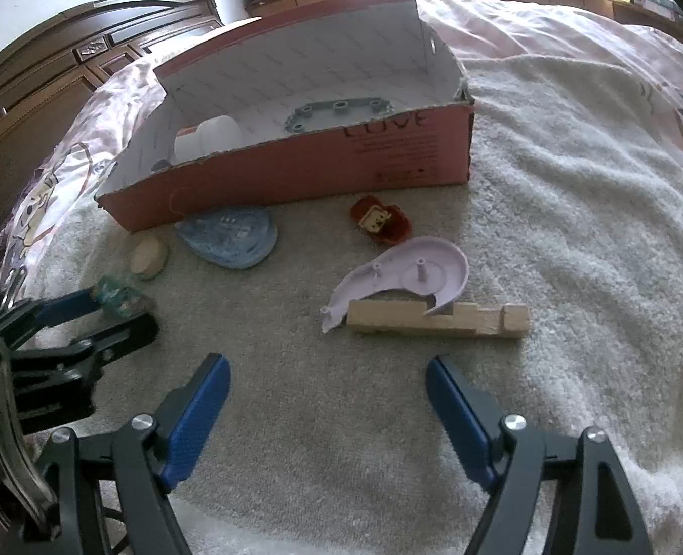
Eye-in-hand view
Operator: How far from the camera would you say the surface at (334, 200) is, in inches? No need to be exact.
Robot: It's about 7 inches away.
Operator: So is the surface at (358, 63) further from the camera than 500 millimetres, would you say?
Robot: No.
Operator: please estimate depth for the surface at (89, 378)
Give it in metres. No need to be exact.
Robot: Approximately 0.09 metres.
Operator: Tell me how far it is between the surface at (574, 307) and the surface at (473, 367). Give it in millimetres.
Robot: ~58 millimetres
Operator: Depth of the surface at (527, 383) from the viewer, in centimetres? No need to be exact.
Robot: Approximately 10 centimetres.
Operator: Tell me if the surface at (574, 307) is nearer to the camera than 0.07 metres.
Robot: No.
